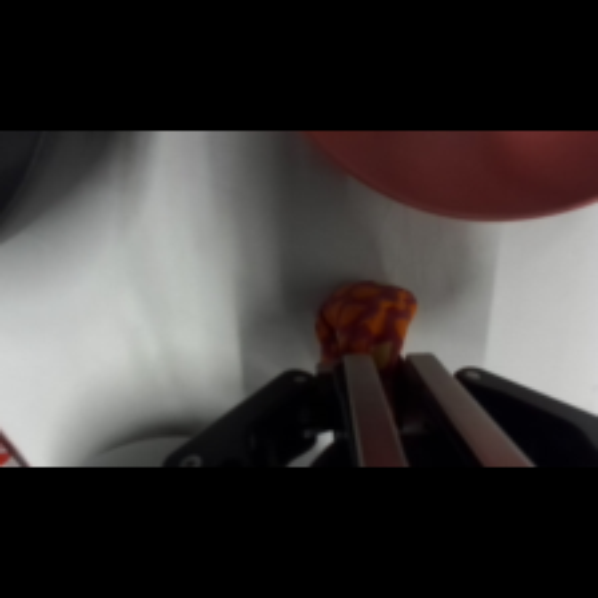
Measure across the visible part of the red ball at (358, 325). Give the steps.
Actual size ≈ 4.0 cm
Edges: (316, 325), (407, 325)
Apparent size = 407 − 316 = 91 px
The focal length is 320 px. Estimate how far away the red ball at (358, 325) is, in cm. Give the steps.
Depth = focal length × actual size ÷ apparent size = 320 × 4.0 ÷ 91 = 14.1 cm
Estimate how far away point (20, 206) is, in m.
0.10
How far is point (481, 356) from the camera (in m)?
0.18
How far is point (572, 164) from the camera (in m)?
0.12
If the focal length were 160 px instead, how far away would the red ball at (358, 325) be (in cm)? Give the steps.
Depth = focal length × actual size ÷ apparent size = 160 × 4.0 ÷ 91 = 7.0 cm
